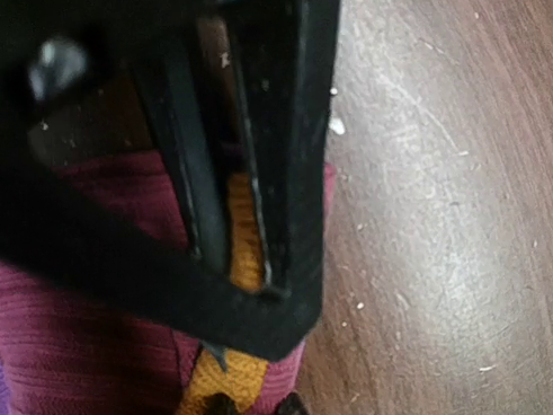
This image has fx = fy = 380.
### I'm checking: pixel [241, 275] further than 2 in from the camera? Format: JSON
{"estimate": true}

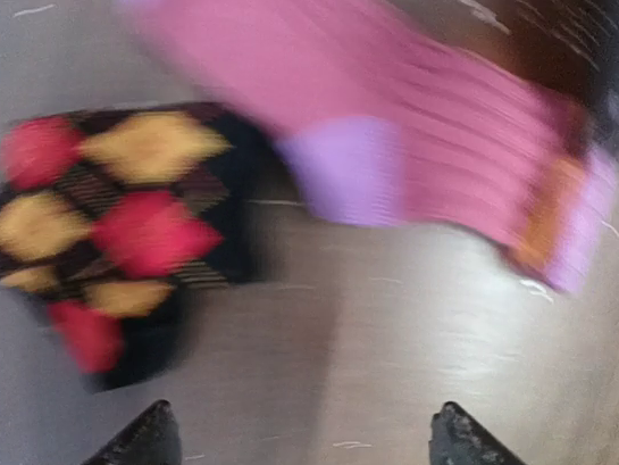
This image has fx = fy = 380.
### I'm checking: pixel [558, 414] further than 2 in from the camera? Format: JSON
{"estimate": true}

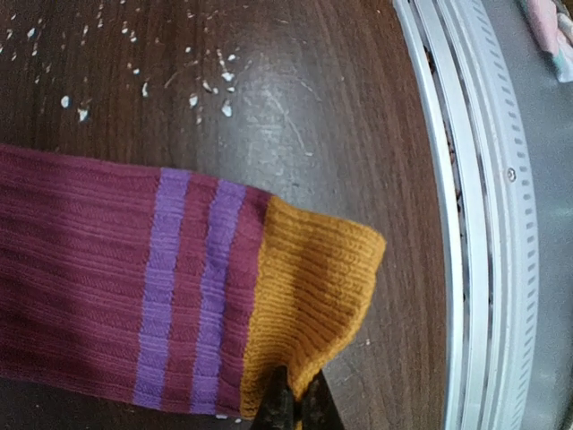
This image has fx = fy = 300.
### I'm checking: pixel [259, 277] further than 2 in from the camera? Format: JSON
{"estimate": true}

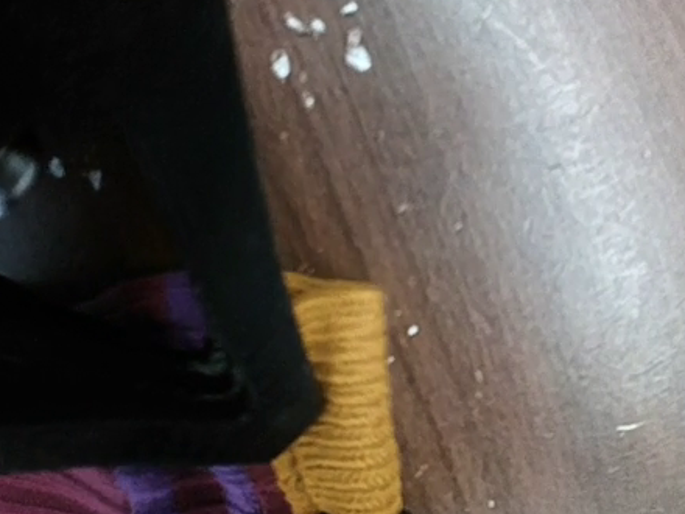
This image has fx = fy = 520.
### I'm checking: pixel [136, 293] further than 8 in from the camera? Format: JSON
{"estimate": false}

